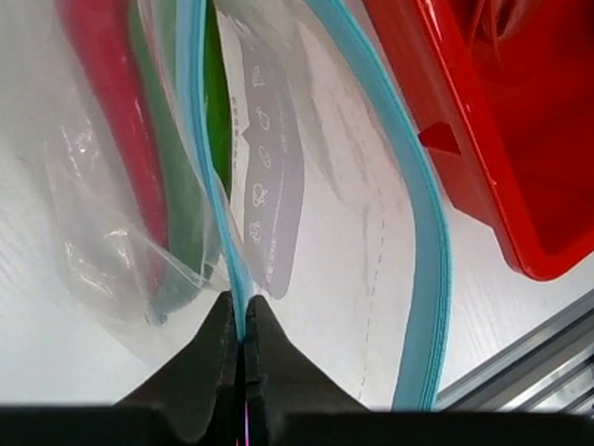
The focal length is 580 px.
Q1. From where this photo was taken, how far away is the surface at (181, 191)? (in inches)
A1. approximately 10.6 inches

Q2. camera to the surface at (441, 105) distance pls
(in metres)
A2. approximately 0.278 metres

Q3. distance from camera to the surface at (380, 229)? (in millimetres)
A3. approximately 338 millimetres

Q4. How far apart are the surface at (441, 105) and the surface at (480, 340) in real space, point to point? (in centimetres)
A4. approximately 18.7 centimetres

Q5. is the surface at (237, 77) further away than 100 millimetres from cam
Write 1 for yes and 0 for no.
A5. 1

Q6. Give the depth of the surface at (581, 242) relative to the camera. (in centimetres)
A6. approximately 28.8 centimetres

